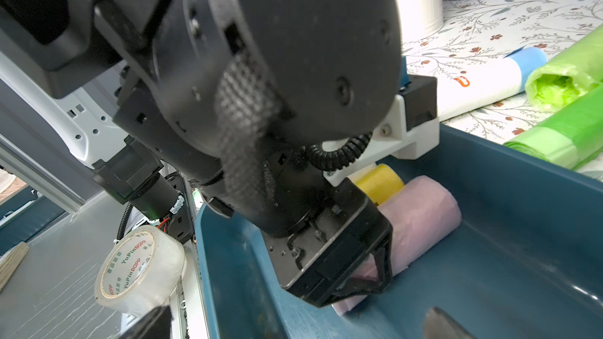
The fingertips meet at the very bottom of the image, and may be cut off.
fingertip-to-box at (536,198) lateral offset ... 16.4 cm to the right
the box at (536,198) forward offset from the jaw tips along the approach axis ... 9.1 cm
